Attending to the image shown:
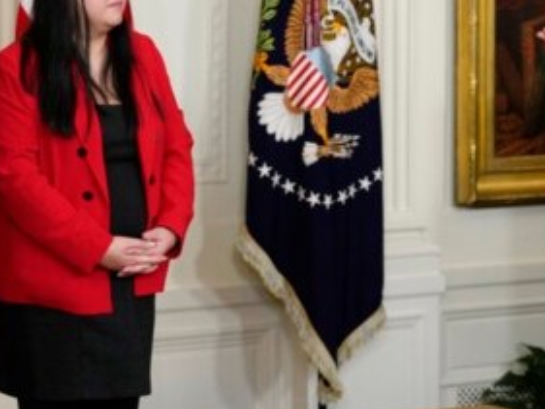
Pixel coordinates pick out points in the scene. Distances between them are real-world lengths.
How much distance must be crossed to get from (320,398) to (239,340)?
1.27 ft

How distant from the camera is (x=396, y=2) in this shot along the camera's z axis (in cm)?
737

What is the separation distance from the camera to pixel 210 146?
7017 millimetres

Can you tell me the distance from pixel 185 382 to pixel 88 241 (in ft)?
8.18

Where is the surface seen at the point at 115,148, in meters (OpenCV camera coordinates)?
(-0.39, -0.14, 4.70)

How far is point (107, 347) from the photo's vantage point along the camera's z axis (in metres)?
4.65

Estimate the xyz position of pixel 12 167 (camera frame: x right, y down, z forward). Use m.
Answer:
(-0.64, -0.09, 4.68)

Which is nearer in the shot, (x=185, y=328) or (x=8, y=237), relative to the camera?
(x=8, y=237)

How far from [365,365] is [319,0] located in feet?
4.74

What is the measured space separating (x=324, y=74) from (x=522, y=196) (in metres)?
1.33

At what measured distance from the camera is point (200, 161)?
276 inches

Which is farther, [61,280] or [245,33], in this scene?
[245,33]

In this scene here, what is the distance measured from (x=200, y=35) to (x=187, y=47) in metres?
0.07

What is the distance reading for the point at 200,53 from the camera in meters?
6.96

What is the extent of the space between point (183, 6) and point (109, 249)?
8.03 feet

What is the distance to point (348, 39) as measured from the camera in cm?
689

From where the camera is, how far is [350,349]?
6948 millimetres

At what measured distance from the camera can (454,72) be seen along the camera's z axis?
24.9 feet

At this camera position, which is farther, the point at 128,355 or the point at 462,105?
the point at 462,105

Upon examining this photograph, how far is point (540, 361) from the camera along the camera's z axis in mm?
7693

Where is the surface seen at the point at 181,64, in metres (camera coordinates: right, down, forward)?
(-0.33, -0.51, 6.92)
